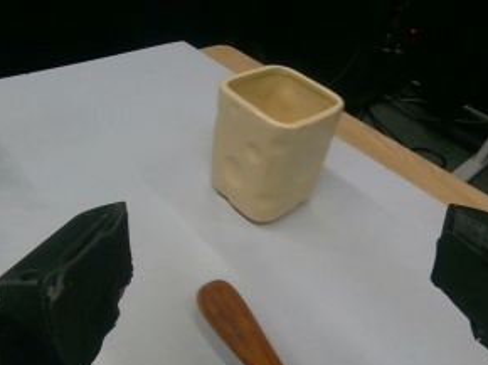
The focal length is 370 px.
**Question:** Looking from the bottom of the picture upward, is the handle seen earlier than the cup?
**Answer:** yes

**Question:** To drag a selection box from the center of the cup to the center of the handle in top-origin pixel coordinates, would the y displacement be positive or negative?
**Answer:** positive

